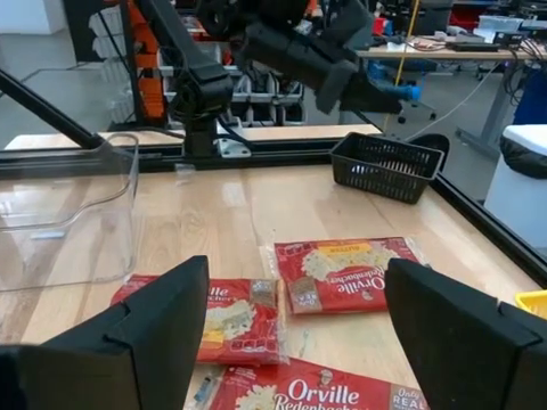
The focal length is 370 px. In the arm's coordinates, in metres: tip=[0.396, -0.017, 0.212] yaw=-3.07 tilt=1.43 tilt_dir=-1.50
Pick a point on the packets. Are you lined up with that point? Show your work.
Packets: at (342, 273)
Spot straight below the gripper: below the picture
Gap right in the picture ≈ 0.078 m
Gap up in the picture ≈ 0.223 m
Picture right, in the arm's axes = (cos(yaw), sin(yaw)) = (cos(-3.07), sin(-3.07)) = (-0.997, -0.072)
Picture up, in the arm's axes = (-sin(yaw), cos(yaw)) = (0.072, -0.997)
Move = gap right · picture right + gap up · picture up = 0.078 · (-0.997, -0.072) + 0.223 · (0.072, -0.997) = (-0.062, -0.228) m
New position = tip + move = (0.396, -0.017) + (-0.062, -0.228) = (0.334, -0.245) m
Distance to move = √((-0.062)² + (-0.228)²) = 0.236 m
Lined up (within 0.02 m)? 0.236 ≥ 0.02, so no
